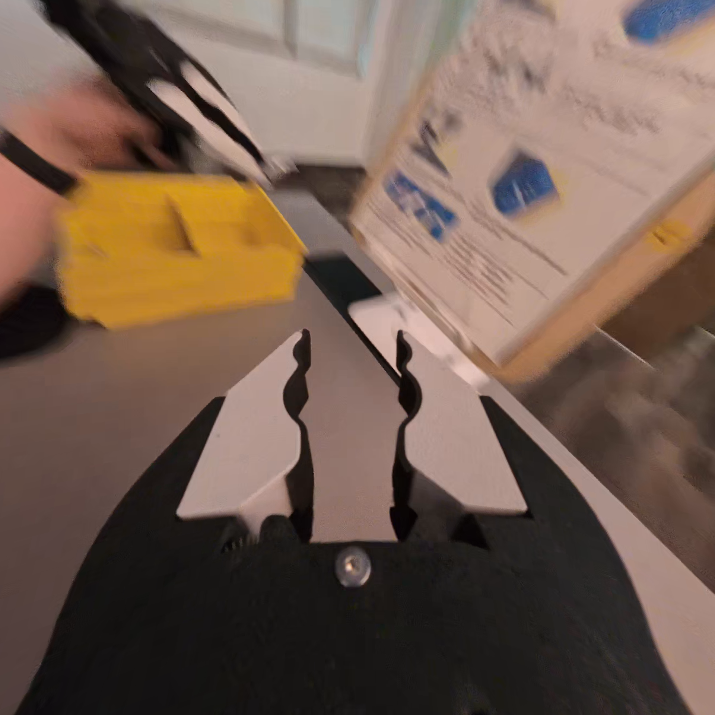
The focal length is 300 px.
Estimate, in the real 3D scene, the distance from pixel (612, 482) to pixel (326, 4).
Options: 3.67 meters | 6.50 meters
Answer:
3.67 meters
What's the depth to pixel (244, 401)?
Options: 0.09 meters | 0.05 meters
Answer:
0.09 meters
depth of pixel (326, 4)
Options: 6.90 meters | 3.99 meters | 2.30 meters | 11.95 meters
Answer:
2.30 meters
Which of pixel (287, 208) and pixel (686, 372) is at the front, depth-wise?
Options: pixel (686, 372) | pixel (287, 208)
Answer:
pixel (287, 208)
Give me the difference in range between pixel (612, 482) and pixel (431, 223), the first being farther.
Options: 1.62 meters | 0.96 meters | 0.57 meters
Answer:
0.96 meters
